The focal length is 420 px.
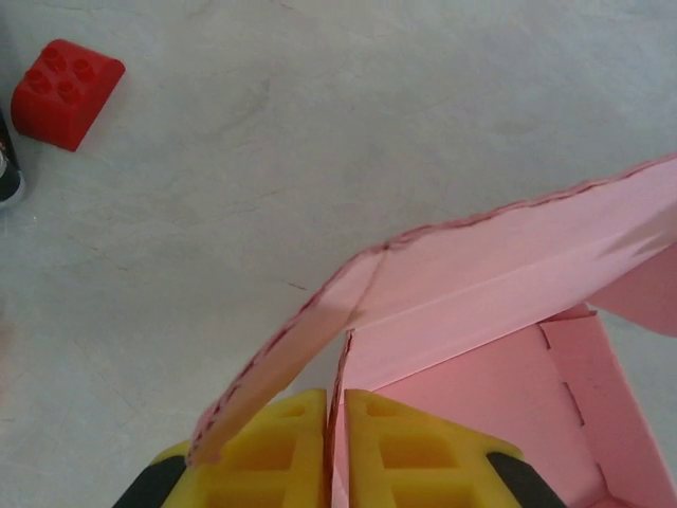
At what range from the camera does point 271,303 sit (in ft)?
0.739

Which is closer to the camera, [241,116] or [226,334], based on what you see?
[226,334]

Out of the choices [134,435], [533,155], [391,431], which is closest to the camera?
[391,431]

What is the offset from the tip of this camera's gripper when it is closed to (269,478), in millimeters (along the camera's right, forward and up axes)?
(-10, -35, 4)

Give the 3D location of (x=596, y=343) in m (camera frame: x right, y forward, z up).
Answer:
(0.145, 0.227, -0.049)

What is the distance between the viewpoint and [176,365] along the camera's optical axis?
20.6 centimetres

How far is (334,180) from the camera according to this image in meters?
0.257

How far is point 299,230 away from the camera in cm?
24.2

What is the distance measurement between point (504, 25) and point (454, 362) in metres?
0.276

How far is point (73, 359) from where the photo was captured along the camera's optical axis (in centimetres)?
19.8

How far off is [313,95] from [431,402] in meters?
0.203

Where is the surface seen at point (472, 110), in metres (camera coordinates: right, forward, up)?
(0.101, 0.298, 0.104)

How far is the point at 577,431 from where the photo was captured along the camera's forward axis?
23.5cm

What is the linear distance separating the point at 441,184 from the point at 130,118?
0.196m

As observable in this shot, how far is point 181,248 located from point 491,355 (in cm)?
18.4

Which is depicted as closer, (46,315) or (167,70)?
(46,315)

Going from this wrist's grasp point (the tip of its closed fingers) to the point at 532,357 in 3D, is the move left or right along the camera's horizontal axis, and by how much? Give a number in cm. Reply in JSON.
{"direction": "right", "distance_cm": 11.7}

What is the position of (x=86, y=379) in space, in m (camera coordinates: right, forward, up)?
(-0.117, 0.196, -0.059)

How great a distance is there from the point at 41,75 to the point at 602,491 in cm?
37.7

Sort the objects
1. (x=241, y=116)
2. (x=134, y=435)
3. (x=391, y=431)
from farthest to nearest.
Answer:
(x=241, y=116) → (x=134, y=435) → (x=391, y=431)

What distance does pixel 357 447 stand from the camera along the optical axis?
0.066 m

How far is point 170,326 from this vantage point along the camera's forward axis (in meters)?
0.211

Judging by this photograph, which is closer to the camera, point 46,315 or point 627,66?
point 46,315

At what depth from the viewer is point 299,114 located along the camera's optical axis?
267 mm

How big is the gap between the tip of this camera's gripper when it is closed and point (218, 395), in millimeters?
131

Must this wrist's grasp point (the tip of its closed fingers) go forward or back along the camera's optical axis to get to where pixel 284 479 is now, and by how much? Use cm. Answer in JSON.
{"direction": "back", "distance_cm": 3.5}

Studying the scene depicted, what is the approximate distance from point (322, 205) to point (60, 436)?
17.4 centimetres
